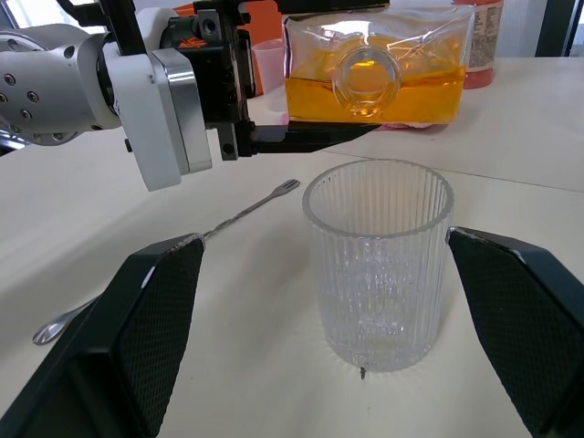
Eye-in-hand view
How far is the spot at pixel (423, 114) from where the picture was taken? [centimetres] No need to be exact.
About 17 centimetres
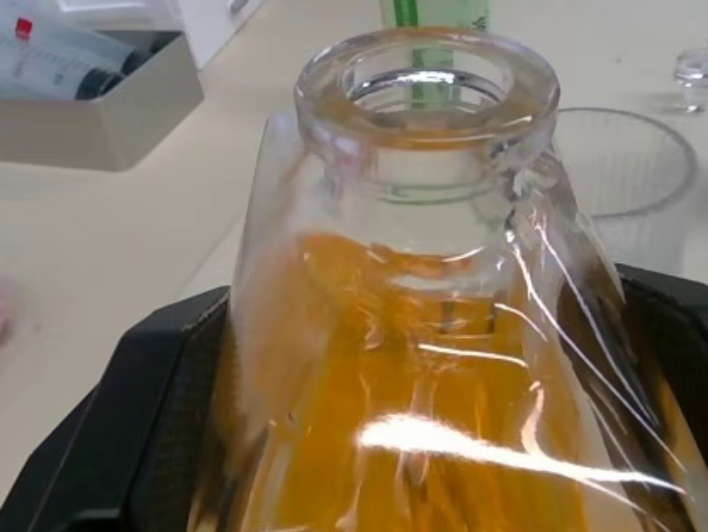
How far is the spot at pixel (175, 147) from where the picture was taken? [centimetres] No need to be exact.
About 46 centimetres
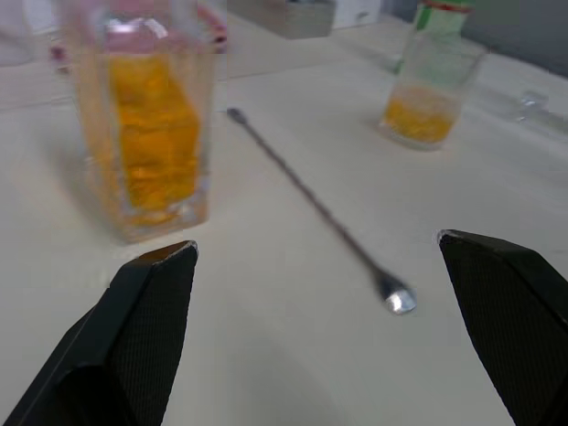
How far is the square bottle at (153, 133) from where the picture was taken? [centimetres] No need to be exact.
About 17 centimetres
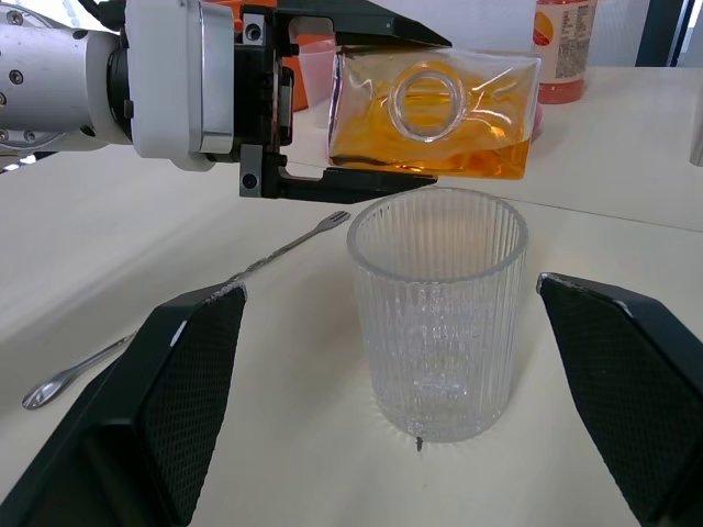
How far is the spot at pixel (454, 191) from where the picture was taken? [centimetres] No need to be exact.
About 18 centimetres
